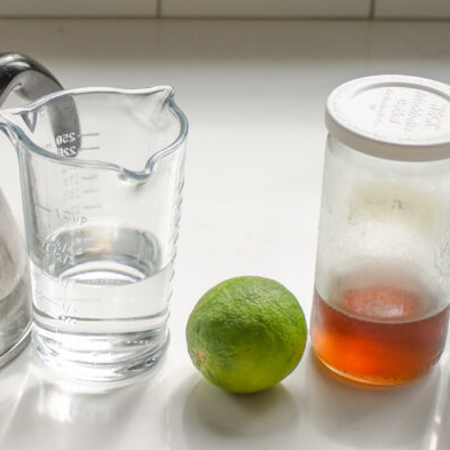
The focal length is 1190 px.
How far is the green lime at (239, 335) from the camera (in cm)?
74.2
